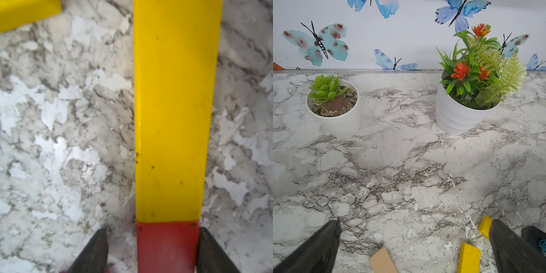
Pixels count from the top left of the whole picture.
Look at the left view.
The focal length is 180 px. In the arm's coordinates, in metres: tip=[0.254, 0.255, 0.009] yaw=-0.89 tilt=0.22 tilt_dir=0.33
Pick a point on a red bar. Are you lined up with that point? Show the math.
Red bar: at (166, 258)
Where the gripper would land: (147, 239)
Offset right in the picture ≈ 0.008 m
Offset up in the picture ≈ 0.000 m
Picture right, in the arm's axes = (cos(yaw), sin(yaw)) = (cos(-0.89), sin(-0.89)) = (0.629, -0.777)
Picture up, in the arm's axes = (-sin(yaw), cos(yaw)) = (0.777, 0.629)
Move = offset right × picture right + offset up × picture up = 0.008 × (0.629, -0.777) + 0.000 × (0.777, 0.629) = (0.005, -0.006) m
New position = tip + move = (0.254, 0.255) + (0.005, -0.006) = (0.259, 0.249) m
Distance to move = √(0.005² + (-0.006)²) = 0.008 m
Lined up (within 0.02 m)? 0.008 < 0.02, so yes
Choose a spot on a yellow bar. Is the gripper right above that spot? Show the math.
Yellow bar: at (174, 106)
Where the gripper would land: (147, 239)
Offset right in the picture ≈ 0.009 m
Offset up in the picture ≈ 0.068 m
Picture right, in the arm's axes = (cos(yaw), sin(yaw)) = (cos(-0.89), sin(-0.89)) = (0.629, -0.777)
Picture up, in the arm's axes = (-sin(yaw), cos(yaw)) = (0.777, 0.629)
Move = offset right × picture right + offset up × picture up = 0.009 × (0.629, -0.777) + 0.068 × (0.777, 0.629) = (0.058, 0.036) m
New position = tip + move = (0.254, 0.255) + (0.058, 0.036) = (0.312, 0.291) m
Distance to move = √(0.058² + 0.036²) = 0.068 m
Lined up (within 0.02 m)? 0.068 ≥ 0.02, so no
